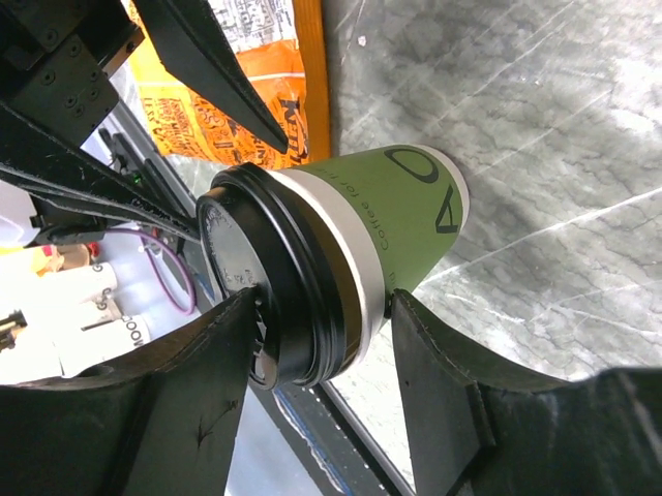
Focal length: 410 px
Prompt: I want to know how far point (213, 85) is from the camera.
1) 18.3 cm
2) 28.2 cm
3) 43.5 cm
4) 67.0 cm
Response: 1

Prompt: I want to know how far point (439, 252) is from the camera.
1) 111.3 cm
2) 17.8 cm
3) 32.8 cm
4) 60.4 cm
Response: 2

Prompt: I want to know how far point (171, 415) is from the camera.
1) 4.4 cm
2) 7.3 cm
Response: 2

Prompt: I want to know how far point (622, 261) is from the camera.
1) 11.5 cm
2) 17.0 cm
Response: 2

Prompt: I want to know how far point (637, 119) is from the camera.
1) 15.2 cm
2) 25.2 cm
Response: 1

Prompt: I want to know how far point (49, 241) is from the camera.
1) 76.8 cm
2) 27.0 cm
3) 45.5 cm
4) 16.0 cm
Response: 3

